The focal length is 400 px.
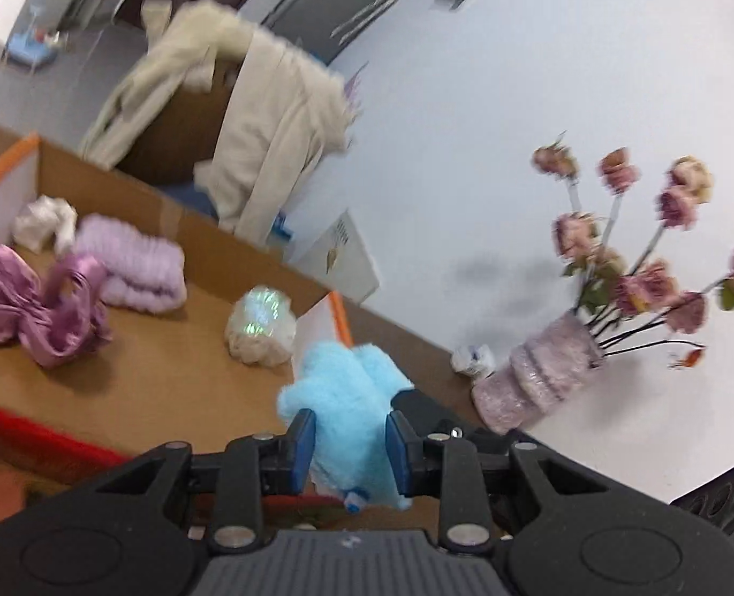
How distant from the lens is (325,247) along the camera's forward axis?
1427mm

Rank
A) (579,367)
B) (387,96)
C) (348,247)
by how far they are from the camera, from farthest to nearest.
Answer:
(387,96)
(348,247)
(579,367)

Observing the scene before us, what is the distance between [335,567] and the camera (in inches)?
1.96

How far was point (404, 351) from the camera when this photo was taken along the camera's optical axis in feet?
1.960

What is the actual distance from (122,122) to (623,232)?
1.054 meters

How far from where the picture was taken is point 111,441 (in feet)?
0.647

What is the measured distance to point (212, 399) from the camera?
28.6 cm

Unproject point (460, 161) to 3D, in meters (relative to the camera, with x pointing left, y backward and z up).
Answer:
(-0.275, -1.116, 0.406)

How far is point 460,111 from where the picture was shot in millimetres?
1211

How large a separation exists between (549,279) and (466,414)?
356 millimetres

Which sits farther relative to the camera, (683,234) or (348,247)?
(348,247)

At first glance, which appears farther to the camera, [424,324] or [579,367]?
[424,324]

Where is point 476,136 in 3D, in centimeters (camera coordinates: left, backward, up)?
(-32.8, -110.6, 48.7)

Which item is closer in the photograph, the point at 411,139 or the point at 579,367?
the point at 579,367

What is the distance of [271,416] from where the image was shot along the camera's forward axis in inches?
12.58

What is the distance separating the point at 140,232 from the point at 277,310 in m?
0.138

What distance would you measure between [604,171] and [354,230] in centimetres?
91.3

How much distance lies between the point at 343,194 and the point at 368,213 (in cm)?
22.5

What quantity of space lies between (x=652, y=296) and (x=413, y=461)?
51.2cm

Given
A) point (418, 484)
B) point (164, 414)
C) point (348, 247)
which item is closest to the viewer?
point (418, 484)

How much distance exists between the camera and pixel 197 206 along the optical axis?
29.48 inches

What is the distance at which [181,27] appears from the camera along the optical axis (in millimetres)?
634

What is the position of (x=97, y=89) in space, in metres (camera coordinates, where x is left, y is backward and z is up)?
(1.616, -1.781, 1.307)
